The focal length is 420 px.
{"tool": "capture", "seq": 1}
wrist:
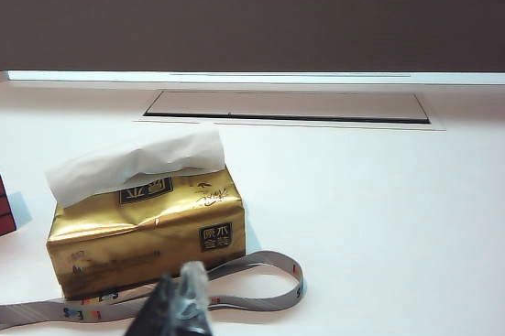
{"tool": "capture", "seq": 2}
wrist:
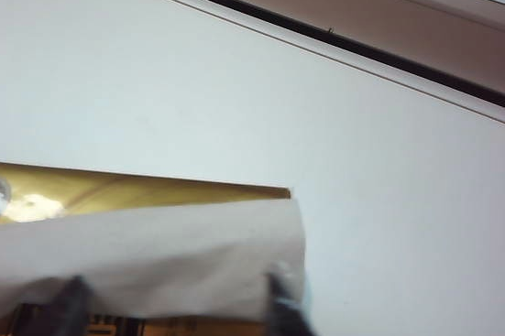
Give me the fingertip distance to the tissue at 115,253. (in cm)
2.0 cm

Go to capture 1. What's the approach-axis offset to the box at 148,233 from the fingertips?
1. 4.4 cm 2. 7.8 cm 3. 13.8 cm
3.

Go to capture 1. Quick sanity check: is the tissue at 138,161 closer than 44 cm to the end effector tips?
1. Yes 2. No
1.

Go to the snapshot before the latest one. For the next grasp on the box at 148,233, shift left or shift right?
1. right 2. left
2.

